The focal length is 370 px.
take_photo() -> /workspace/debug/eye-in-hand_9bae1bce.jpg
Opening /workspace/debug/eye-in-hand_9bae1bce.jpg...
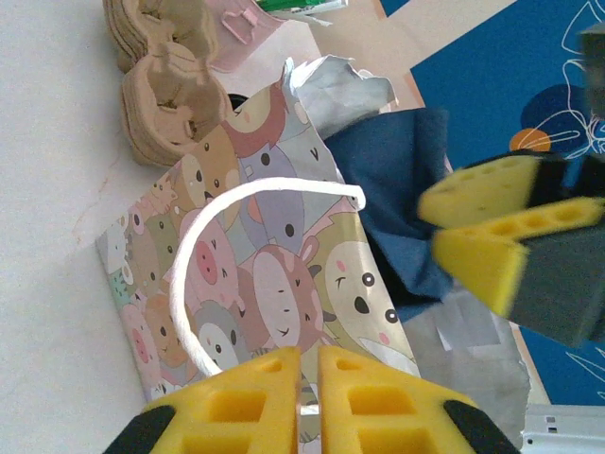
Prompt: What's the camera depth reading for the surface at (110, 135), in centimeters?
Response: Maybe 37.0cm.

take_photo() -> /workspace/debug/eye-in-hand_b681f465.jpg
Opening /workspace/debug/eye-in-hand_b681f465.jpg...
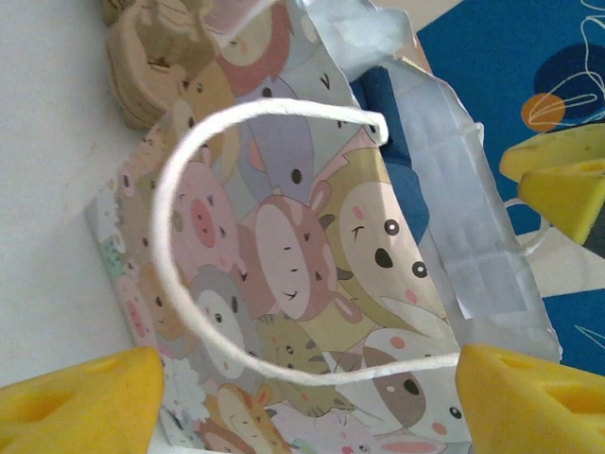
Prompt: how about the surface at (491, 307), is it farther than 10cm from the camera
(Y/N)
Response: Y

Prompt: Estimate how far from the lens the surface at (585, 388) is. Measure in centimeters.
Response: Estimated at 6.9cm.

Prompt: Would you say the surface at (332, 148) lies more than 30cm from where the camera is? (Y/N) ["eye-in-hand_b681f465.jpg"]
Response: N

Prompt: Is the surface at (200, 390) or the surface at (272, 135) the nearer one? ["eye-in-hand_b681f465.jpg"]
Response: It looks like the surface at (272, 135) is nearer.

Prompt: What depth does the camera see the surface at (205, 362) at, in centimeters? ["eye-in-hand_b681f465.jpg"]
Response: 23.0cm from the camera.

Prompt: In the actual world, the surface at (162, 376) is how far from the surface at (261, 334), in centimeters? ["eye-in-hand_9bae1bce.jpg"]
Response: I get 13.7cm.

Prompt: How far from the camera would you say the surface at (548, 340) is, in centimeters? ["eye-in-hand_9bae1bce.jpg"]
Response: 68.7cm or so.

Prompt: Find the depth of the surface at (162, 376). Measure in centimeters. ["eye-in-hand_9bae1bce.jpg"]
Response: The surface at (162, 376) sits about 28.4cm away.

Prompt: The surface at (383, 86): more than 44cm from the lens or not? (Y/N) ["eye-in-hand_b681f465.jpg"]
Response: N

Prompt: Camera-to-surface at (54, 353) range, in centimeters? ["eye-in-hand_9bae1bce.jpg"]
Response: The surface at (54, 353) sits about 28.1cm away.

